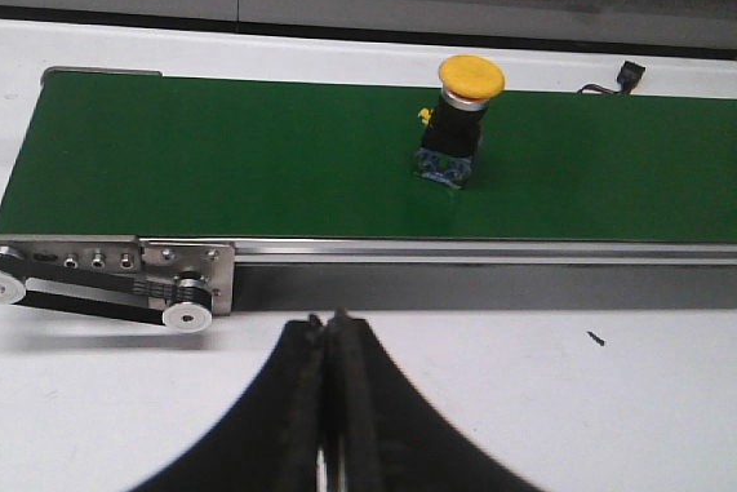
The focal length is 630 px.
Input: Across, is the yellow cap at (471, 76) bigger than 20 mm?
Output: Yes.
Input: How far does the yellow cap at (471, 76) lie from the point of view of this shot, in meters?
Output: 0.363
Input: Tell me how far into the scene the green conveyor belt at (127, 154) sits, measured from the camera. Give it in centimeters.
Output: 38.8
